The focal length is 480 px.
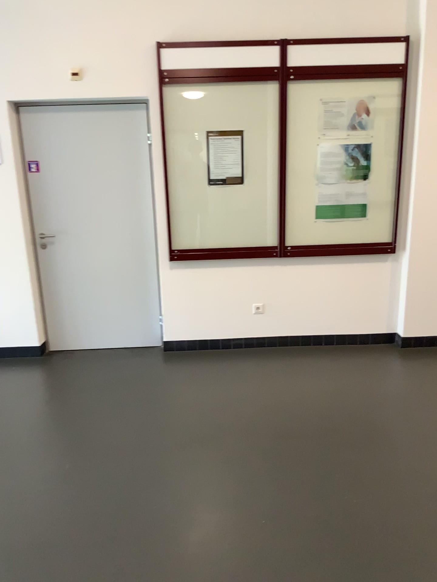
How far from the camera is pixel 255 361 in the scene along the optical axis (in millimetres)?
3854

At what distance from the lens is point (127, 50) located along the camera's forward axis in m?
3.52

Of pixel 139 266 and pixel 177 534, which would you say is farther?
pixel 139 266

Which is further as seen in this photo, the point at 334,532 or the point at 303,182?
the point at 303,182

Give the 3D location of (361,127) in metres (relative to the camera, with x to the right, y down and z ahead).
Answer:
(1.10, -1.20, 3.68)

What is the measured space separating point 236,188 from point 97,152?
113 cm

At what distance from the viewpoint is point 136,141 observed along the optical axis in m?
3.79

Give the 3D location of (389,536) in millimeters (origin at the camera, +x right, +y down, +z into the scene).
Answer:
(725, 1066, 2039)

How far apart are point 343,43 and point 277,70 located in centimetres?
52

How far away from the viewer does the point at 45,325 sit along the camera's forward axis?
4.16 m

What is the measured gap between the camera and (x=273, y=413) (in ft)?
10.0

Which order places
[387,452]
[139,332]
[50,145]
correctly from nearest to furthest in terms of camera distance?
[387,452] → [50,145] → [139,332]

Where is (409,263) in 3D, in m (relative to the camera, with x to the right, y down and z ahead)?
(1.57, -0.17, 3.94)

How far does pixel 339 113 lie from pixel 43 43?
7.34 feet

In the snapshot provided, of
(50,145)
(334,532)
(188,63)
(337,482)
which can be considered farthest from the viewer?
(50,145)

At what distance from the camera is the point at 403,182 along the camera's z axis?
3.79 m

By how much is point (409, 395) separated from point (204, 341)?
169 centimetres

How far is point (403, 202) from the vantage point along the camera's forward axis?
12.6ft

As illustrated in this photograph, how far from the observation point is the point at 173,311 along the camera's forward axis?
159 inches

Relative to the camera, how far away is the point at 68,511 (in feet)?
7.34

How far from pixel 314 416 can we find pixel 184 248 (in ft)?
5.48

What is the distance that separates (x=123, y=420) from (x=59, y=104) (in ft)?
7.88

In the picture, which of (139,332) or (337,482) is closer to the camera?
(337,482)
